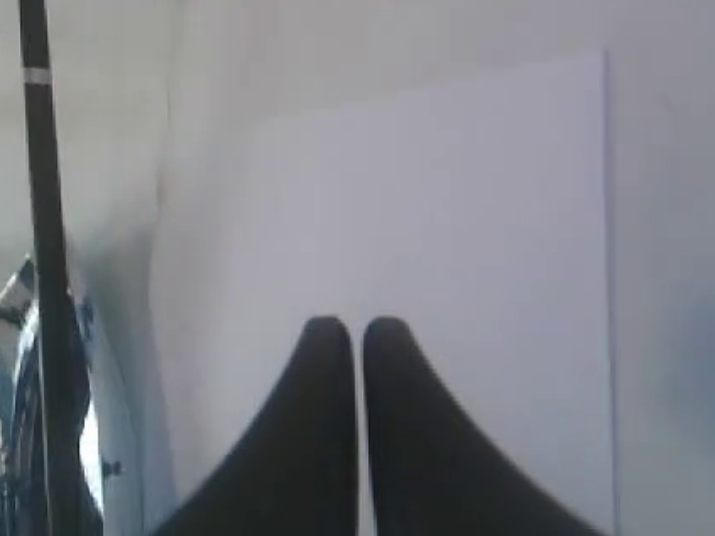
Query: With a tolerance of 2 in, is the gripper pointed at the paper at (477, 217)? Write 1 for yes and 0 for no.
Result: 1
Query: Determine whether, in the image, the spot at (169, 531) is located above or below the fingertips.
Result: below
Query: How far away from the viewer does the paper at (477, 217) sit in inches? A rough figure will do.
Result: about 6 in
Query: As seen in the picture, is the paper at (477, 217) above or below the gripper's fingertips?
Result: above
